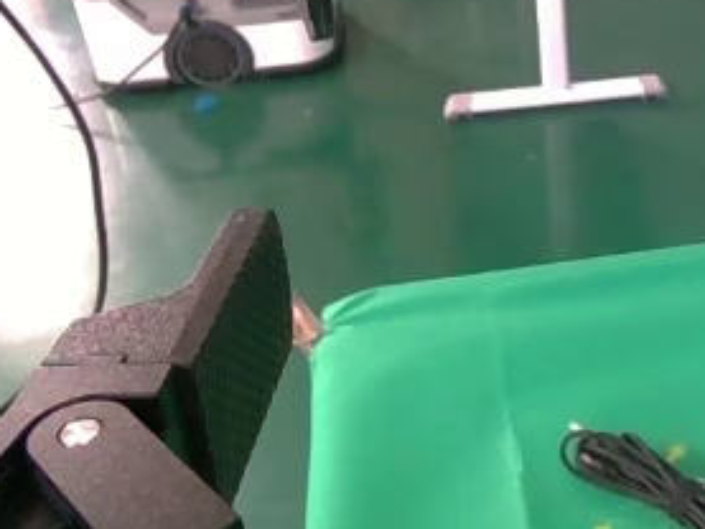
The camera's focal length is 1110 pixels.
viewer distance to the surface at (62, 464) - 0.104 m
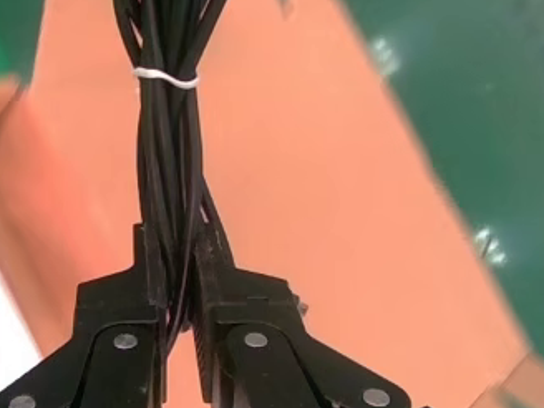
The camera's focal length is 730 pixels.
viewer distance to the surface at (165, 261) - 0.142 m
